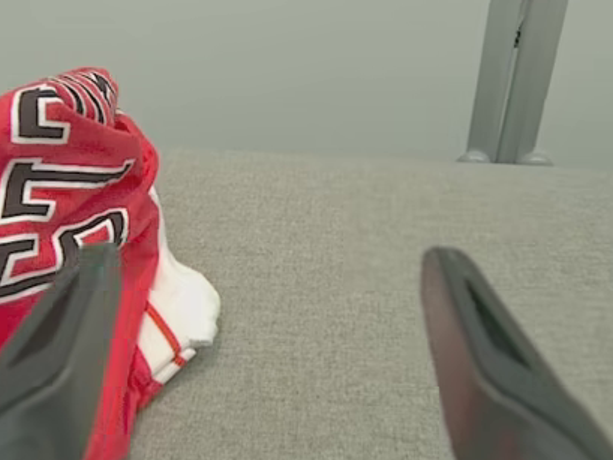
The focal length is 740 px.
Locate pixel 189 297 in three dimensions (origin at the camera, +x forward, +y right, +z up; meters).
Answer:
(0.301, -0.048, -0.028)

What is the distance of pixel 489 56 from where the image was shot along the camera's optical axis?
2.518 feet

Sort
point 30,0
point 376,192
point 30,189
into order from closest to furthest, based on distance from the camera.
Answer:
1. point 30,189
2. point 376,192
3. point 30,0

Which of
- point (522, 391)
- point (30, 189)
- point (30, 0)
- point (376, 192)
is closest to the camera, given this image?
point (522, 391)

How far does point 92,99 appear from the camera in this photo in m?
0.287

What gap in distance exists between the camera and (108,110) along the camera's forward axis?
0.300 m

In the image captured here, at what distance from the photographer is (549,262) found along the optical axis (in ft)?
1.202

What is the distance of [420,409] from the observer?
27.6cm

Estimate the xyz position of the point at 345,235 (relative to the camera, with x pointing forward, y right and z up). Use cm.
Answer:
(38.3, 2.0, -0.3)

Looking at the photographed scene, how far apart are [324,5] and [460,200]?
1.262 ft

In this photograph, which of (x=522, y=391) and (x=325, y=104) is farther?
(x=325, y=104)

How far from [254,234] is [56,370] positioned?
302 mm

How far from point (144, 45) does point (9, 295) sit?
56.0 centimetres

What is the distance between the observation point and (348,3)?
74.0 cm

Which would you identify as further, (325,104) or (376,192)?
(325,104)

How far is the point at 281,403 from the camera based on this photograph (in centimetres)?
27.6

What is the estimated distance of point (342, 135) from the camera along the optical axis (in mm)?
807

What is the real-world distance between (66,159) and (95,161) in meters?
0.012

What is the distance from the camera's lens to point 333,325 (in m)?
0.316

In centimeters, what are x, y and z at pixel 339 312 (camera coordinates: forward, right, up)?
(32.4, 1.4, -3.6)

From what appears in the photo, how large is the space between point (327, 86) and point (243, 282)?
475mm

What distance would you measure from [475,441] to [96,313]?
1.89 inches
